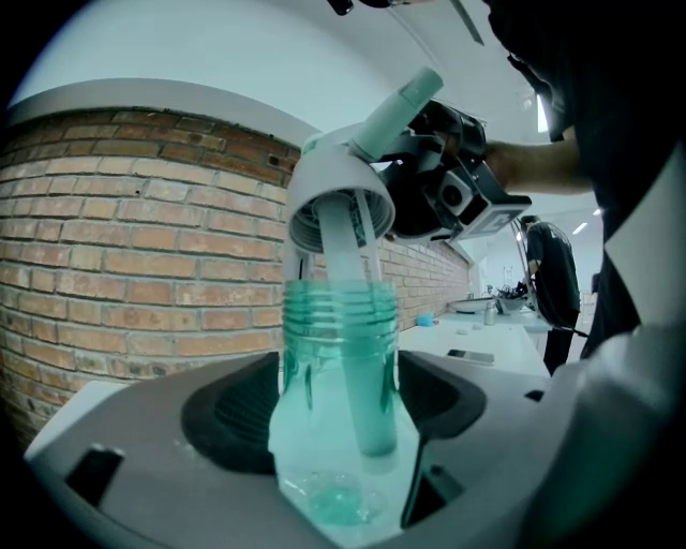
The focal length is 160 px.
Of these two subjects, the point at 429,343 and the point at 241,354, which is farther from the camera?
the point at 429,343

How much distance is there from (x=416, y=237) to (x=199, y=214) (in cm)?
45.2

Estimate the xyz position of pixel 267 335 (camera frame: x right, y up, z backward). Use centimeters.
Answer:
(-19.5, -16.0, -38.9)

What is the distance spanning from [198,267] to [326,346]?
0.396 metres

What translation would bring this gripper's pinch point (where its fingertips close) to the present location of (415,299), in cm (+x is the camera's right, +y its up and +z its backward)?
(44.3, -10.2, -82.4)

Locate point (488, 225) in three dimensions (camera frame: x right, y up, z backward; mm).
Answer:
(130, 43, -111)

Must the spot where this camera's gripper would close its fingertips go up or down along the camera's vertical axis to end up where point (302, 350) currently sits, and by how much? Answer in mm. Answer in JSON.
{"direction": "up", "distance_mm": 19}

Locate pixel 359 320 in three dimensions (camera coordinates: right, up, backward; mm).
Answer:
(8, -20, -68)

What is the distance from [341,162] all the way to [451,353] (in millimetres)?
669

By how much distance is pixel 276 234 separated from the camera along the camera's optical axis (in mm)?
429

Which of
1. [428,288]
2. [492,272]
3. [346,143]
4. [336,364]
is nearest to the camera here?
[336,364]

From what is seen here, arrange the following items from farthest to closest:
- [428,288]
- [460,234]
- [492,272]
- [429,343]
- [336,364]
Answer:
[492,272]
[428,288]
[429,343]
[460,234]
[336,364]

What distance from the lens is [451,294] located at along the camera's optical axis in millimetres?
1514

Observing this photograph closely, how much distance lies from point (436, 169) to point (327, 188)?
0.377 ft

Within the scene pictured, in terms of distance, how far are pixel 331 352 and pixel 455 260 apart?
7.032 ft

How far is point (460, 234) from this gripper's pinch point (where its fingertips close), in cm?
13.8

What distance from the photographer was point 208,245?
1.032 feet

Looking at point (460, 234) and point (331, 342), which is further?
point (460, 234)

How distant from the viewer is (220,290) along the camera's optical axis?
327mm

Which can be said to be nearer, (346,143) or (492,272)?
(346,143)

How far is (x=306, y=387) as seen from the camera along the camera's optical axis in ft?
0.219

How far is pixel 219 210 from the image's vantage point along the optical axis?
0.331 metres

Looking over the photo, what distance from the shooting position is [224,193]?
13.34 inches

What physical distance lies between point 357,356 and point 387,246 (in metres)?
0.761

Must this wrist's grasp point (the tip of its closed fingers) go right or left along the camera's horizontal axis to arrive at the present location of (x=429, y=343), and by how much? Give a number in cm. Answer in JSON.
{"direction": "right", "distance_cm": 36.5}

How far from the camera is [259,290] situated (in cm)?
39.0

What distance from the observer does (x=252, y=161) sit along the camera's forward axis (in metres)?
0.384
